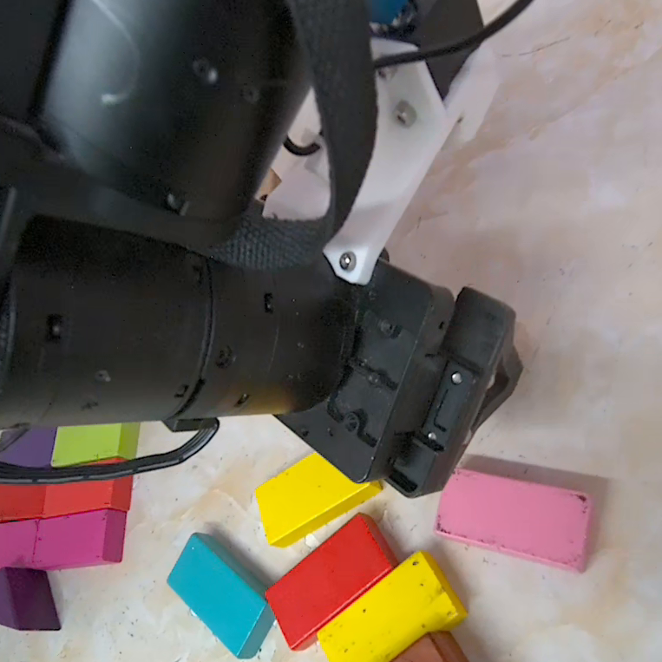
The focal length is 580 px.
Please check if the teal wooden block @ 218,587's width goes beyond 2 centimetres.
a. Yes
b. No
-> a
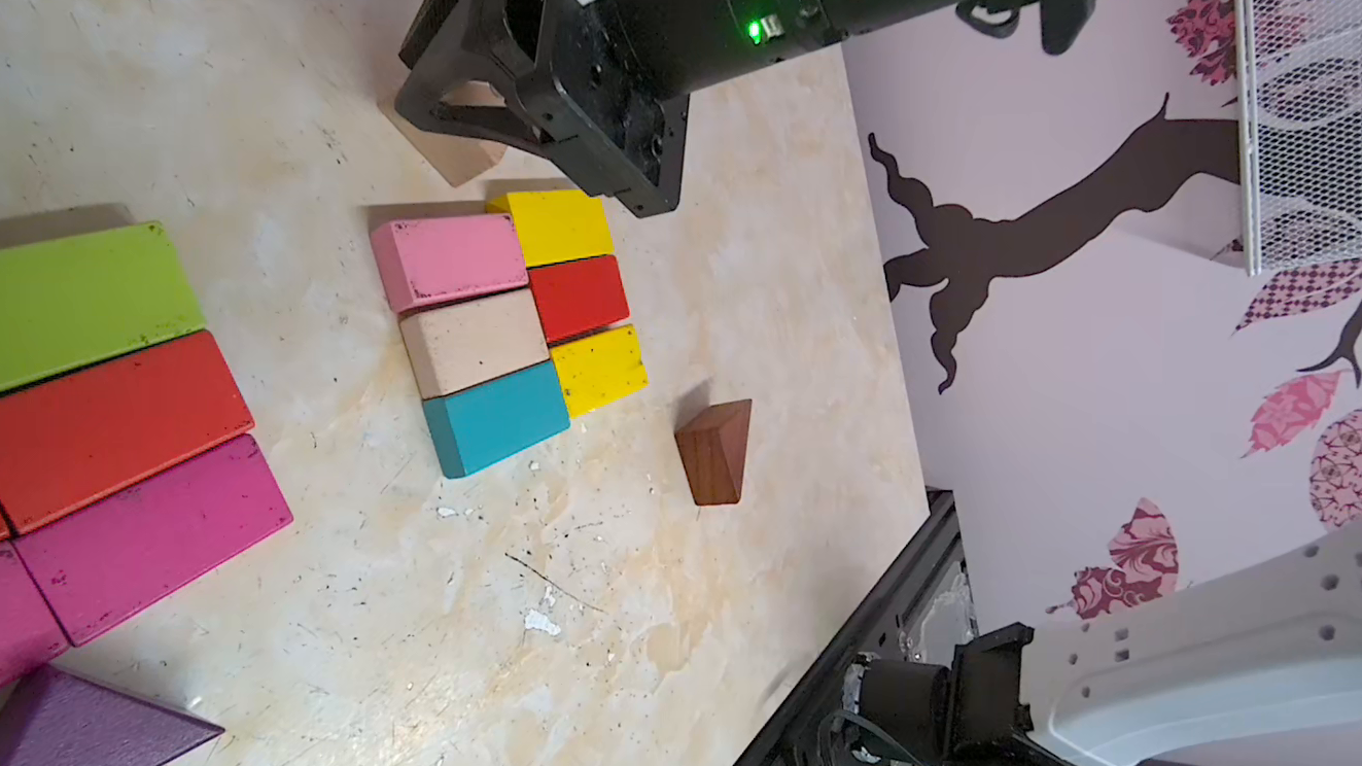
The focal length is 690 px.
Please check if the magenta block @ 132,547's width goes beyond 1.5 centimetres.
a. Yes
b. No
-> a
